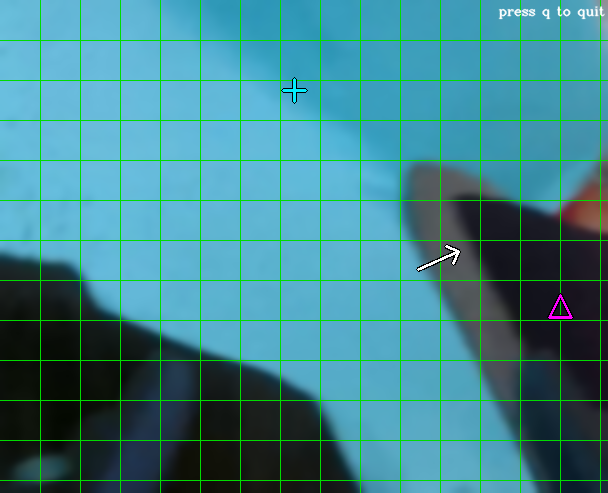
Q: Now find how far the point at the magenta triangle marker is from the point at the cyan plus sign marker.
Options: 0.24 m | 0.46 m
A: 0.46 m
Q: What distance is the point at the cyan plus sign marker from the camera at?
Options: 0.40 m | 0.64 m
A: 0.64 m
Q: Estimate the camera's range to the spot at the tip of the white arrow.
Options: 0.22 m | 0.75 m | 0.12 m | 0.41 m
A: 0.75 m
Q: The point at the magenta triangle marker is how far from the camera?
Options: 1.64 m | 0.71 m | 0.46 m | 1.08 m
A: 0.71 m
